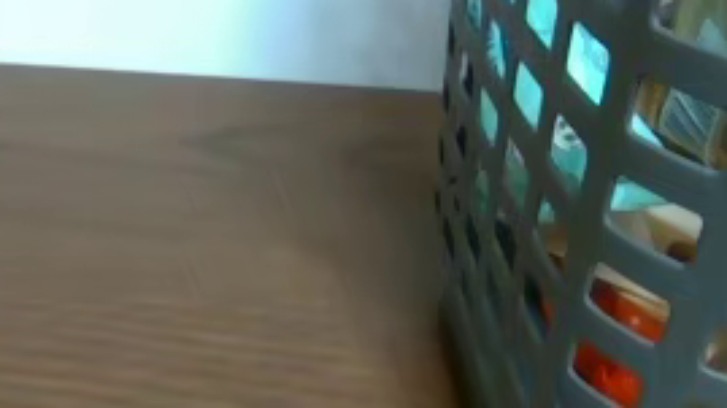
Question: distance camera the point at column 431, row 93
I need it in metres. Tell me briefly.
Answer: 0.625 m from the camera.

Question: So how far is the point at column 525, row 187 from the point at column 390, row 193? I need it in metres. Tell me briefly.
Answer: roughly 0.236 m

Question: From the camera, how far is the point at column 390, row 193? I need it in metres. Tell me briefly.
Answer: 0.496 m.

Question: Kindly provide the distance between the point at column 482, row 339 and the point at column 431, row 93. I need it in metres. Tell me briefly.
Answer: About 0.324 m apart.

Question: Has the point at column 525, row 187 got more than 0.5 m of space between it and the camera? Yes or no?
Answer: No.

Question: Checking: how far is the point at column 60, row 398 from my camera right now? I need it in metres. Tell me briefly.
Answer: 0.319 m or so.

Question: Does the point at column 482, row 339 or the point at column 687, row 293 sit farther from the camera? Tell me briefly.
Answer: The point at column 482, row 339.

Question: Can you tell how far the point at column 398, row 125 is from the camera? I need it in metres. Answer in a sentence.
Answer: Its depth is about 0.571 m.

